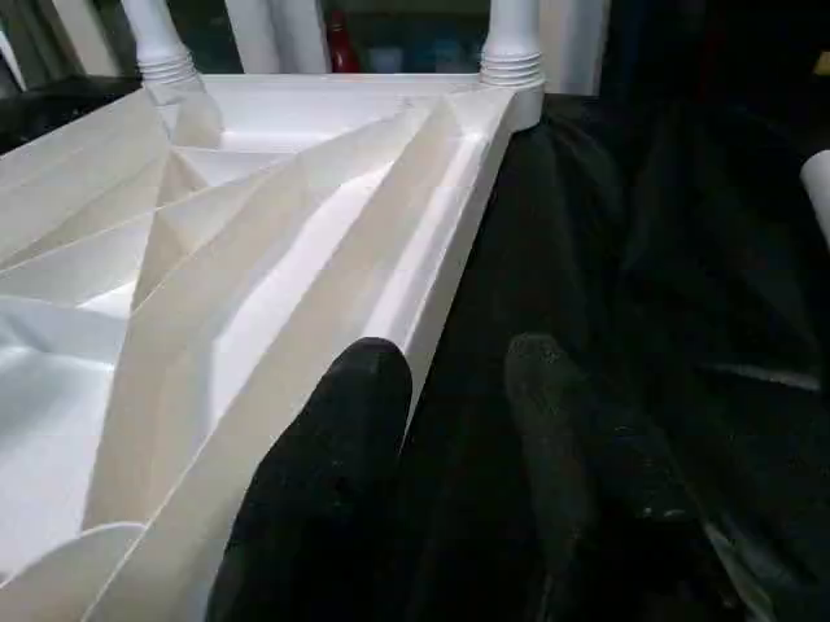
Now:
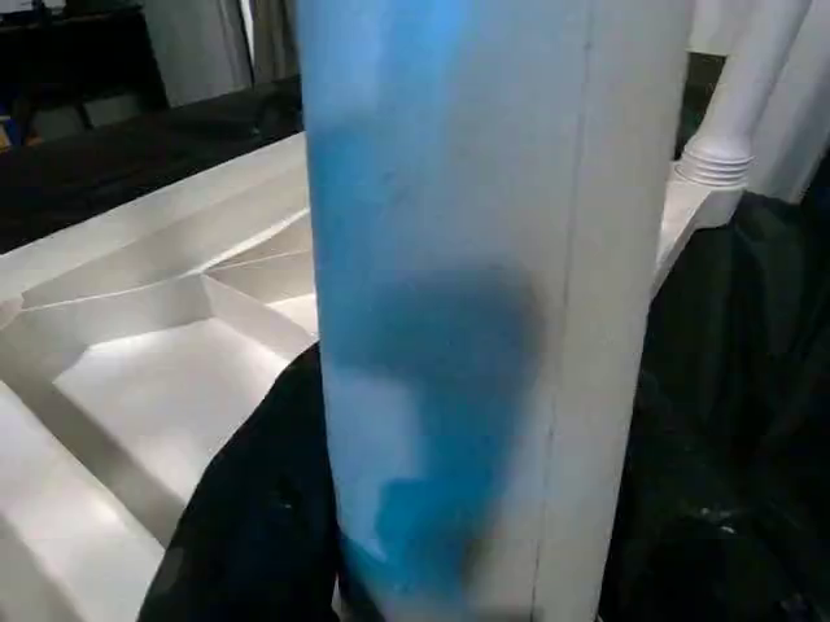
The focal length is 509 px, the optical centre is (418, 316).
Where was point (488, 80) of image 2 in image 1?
out of view
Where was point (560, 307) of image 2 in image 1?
out of view
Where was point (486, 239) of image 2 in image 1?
out of view
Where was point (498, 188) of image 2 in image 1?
out of view
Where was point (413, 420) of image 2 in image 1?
out of view
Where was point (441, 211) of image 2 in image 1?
out of view
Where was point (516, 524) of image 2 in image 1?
out of view
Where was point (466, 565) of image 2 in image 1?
out of view
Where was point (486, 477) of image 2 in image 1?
out of view
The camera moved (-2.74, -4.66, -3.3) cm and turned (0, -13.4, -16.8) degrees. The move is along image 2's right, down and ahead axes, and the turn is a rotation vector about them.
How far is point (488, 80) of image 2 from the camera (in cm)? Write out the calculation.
Same point in image 1: out of view, so can't triangulate
Estimated depth ~ 4.7 cm
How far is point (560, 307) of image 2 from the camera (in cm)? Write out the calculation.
Same point in image 1: out of view, so can't triangulate
Estimated depth ~ 5.5 cm
